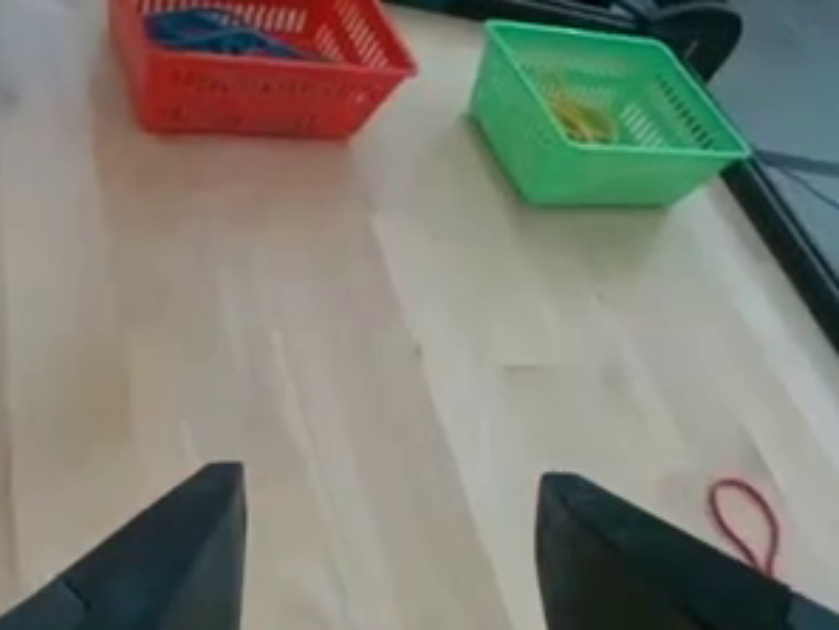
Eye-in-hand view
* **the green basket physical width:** 166 mm
